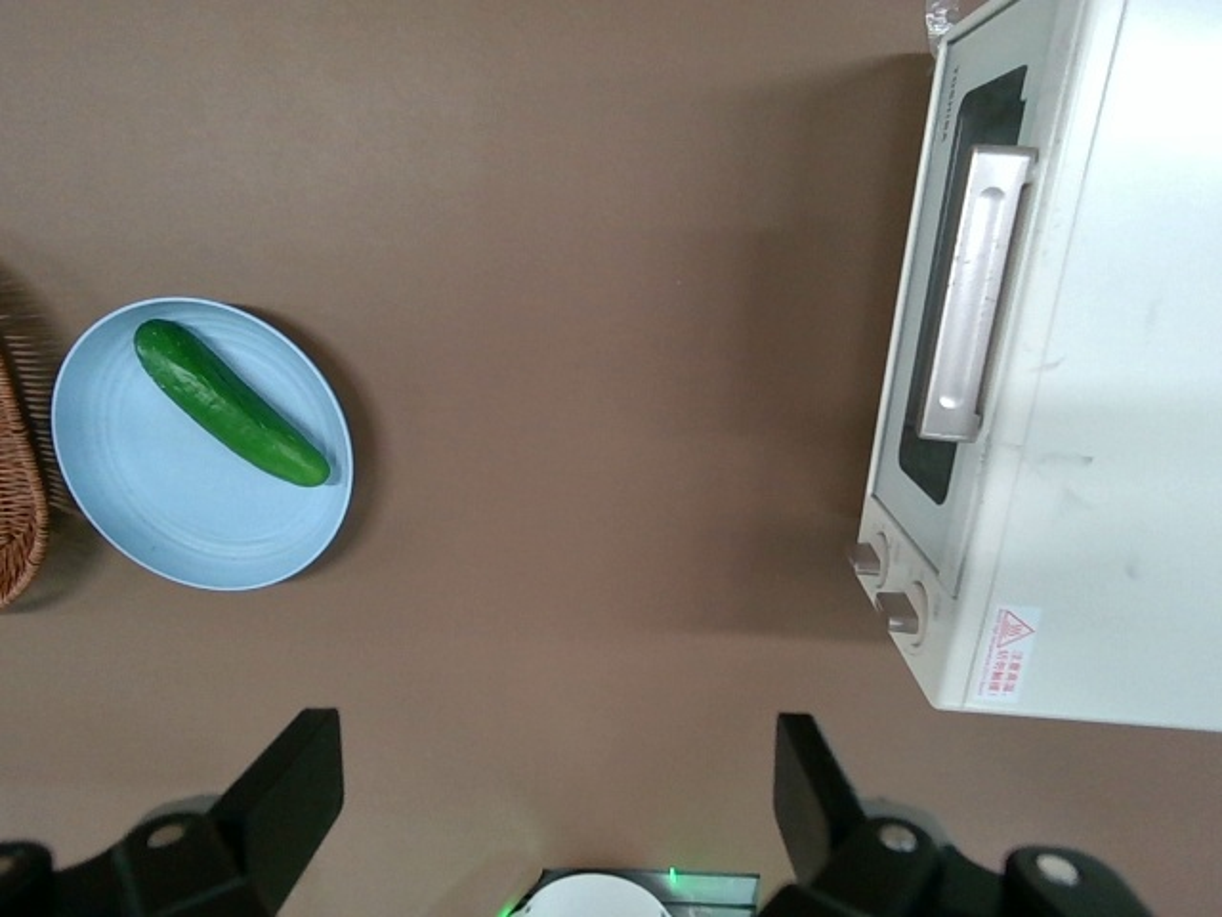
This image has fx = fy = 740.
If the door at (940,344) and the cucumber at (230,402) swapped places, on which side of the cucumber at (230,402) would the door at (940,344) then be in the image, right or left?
Left.

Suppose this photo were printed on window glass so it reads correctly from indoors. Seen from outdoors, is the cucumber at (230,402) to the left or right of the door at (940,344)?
Right.

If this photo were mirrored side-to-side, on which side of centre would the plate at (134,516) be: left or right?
Right.

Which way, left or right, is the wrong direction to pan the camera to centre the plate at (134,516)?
Right.

